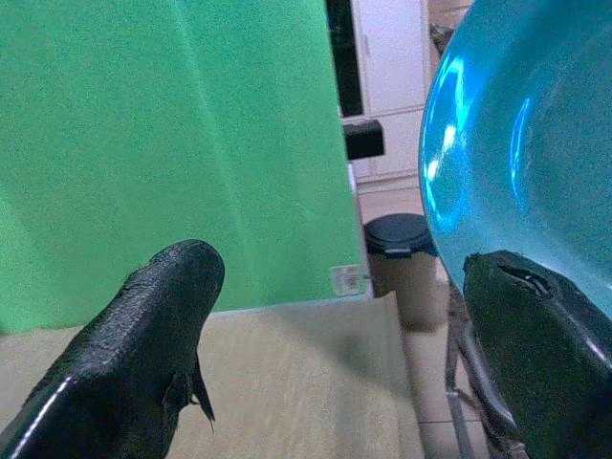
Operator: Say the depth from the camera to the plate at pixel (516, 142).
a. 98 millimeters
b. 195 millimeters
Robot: b
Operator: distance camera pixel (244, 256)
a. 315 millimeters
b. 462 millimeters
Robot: a
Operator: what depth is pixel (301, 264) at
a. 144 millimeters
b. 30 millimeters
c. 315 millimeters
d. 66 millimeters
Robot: c
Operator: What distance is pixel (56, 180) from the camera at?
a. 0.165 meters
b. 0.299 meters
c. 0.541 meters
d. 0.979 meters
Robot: b
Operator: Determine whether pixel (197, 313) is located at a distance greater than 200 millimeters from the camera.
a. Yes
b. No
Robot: b
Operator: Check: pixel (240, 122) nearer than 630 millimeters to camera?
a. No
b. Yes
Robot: b
